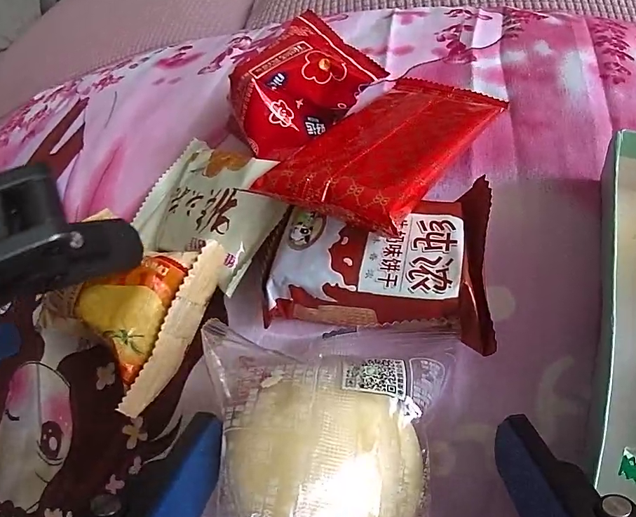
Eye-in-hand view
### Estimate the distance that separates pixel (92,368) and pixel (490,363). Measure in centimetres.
about 16.7cm

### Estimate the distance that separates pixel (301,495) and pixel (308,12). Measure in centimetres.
about 21.4cm

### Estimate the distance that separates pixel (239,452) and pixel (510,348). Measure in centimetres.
about 9.0cm

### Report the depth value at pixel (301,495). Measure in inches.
about 3.4in

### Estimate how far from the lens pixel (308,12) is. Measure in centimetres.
about 20.0cm

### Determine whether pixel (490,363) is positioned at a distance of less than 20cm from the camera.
yep

